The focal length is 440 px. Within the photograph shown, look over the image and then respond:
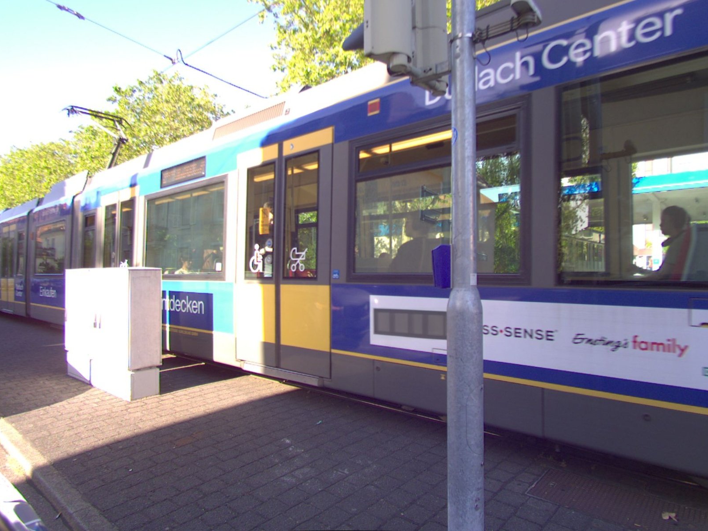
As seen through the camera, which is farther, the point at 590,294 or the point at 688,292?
the point at 590,294

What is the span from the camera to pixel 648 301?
252 centimetres

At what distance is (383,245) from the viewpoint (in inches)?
149

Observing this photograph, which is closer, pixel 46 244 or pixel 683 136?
pixel 683 136

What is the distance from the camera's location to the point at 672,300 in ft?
7.98

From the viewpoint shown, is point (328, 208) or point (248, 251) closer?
point (328, 208)

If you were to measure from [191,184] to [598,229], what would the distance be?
4.75 metres

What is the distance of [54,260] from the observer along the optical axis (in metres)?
10.3

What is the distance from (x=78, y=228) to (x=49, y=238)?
1.34 metres

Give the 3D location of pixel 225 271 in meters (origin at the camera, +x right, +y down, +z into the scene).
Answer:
(-1.57, 0.07, 5.34)

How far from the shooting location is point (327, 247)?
421 centimetres

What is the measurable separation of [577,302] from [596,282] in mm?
159

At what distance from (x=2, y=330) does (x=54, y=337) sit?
230cm

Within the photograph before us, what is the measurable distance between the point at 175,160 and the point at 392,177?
3097mm

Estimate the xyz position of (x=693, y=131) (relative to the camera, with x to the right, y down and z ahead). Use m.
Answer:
(3.17, -1.22, 4.19)

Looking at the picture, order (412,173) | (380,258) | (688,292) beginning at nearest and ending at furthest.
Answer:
(688,292) < (380,258) < (412,173)

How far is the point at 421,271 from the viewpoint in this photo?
3.46 meters

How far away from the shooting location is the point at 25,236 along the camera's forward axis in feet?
36.7

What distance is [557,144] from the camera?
4907mm

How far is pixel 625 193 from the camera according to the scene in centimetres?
256

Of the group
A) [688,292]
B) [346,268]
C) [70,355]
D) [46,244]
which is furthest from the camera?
[46,244]

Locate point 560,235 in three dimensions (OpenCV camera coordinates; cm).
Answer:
(129, -18, 278)

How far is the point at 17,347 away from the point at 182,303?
4753 mm
